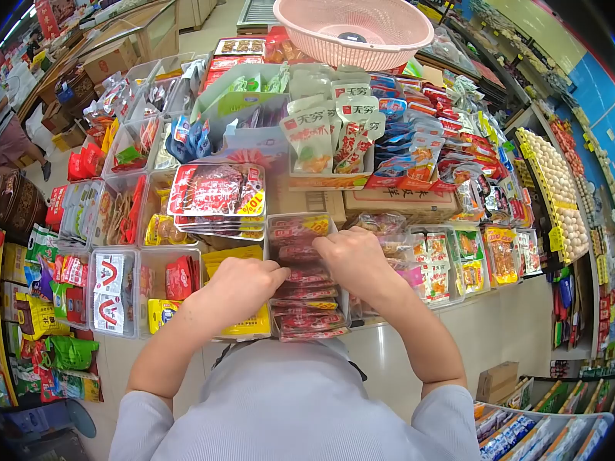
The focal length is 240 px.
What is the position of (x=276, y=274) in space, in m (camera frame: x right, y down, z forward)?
(-0.041, 0.057, 0.304)

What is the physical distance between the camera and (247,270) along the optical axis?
274 mm

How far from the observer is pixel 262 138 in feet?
1.07

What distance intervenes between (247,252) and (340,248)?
210 mm

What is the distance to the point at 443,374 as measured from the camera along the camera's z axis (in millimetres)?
263

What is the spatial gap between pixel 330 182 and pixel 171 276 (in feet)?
1.31

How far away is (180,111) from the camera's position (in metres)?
0.54

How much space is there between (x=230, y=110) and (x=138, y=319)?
449mm

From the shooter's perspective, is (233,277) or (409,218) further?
(409,218)

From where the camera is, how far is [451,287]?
1.697 feet

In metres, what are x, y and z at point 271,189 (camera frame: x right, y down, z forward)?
(-0.065, -0.074, 0.421)

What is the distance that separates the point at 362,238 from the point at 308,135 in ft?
0.54

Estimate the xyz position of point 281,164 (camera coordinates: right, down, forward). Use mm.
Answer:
(-46, -119, 415)

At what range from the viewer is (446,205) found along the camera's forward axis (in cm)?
46.3

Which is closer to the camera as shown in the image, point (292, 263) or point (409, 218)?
point (292, 263)

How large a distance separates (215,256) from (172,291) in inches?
6.63

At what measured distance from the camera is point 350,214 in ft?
1.41

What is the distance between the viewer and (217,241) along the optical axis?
488 millimetres

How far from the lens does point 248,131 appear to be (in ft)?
1.02

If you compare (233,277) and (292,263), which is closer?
(233,277)

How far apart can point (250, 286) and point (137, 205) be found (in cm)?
37.5
